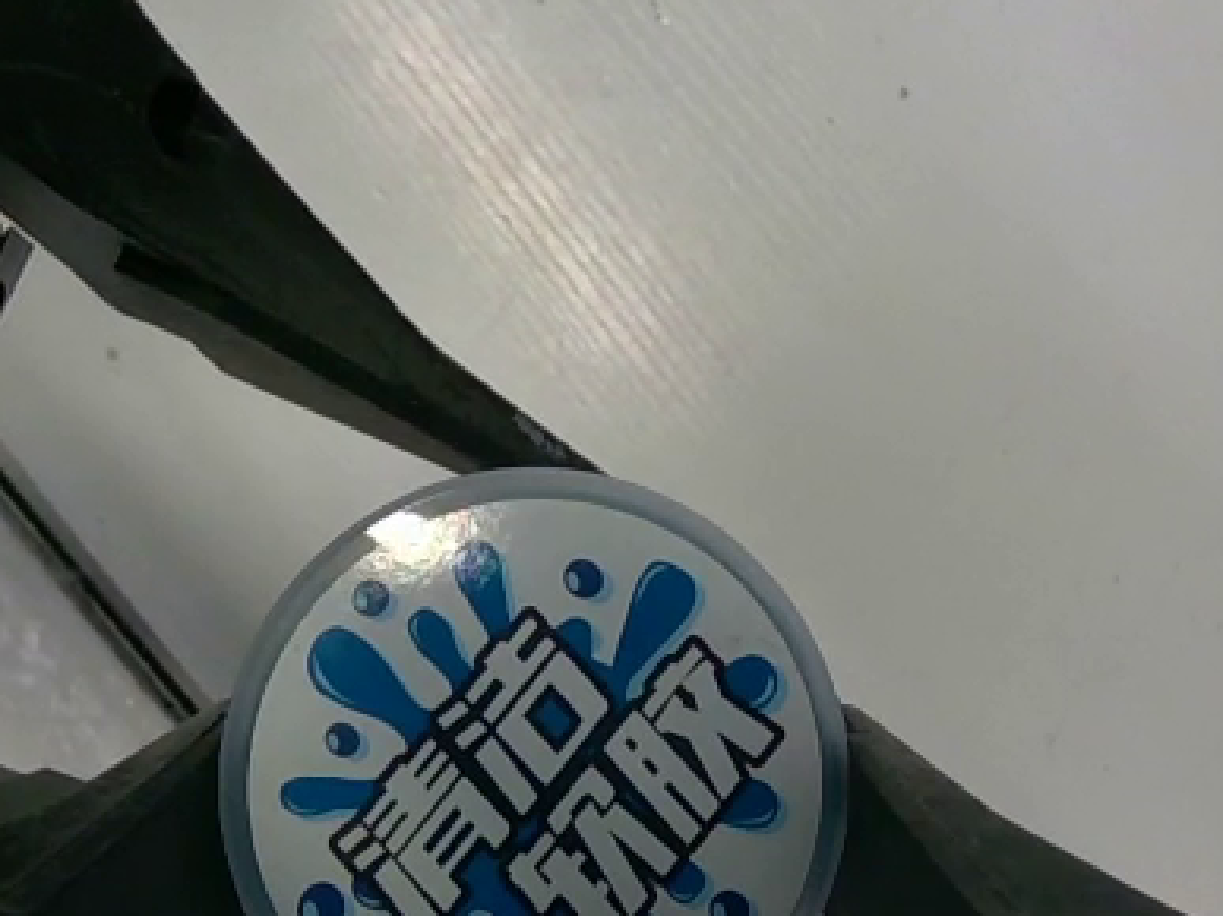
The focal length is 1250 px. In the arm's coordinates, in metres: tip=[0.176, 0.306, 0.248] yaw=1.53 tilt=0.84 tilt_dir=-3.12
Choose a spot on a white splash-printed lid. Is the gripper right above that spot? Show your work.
White splash-printed lid: pixel (532, 769)
Going straight down, the gripper lands at: (535, 731)
Error right in the image ~ 0.003 m
Error up in the image ~ 0.000 m
Image right, in the arm's axes = (cos(yaw), sin(yaw)) = (cos(1.53), sin(1.53)) = (0.041, 0.999)
Image up, in the arm's axes = (-sin(yaw), cos(yaw)) = (-0.999, 0.041)
Move = error right * image right + error up * image up = 0.003 * (0.041, 0.999) + 0.000 * (-0.999, 0.041) = (0.000, 0.003) m
Target = tip + move = (0.176, 0.306) + (0.000, 0.003) = (0.176, 0.309) m
Distance to move = sqrt(0.000**2 + 0.003**2) = 0.003 m
Lined up (within 0.02 m)? 0.003 < 0.02, so yes
